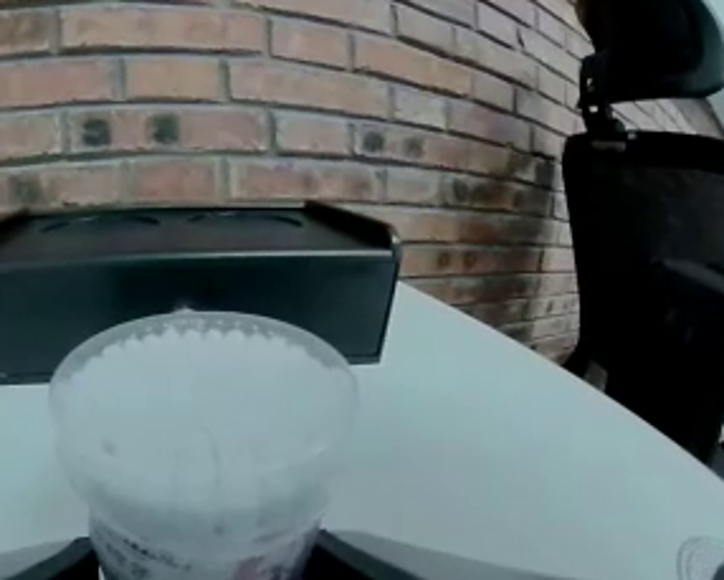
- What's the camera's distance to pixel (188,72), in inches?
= 15.1
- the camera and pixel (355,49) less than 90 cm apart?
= Yes
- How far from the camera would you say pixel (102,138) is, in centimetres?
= 34.2
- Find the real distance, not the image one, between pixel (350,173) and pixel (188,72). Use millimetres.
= 250
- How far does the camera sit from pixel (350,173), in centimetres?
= 54.9
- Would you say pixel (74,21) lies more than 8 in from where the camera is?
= Yes
